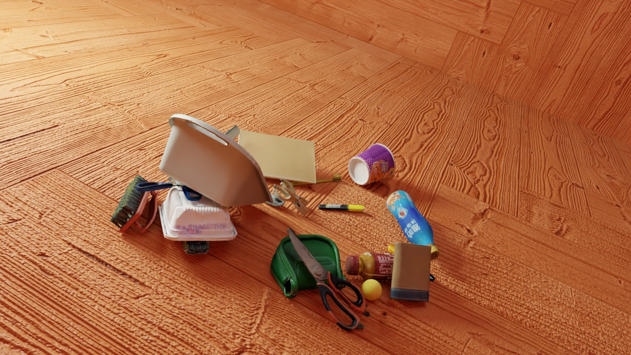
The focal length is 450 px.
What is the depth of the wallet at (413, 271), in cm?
91.7
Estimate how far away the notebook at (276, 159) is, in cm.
119.9
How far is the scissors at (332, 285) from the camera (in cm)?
83.6
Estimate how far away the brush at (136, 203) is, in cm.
91.1
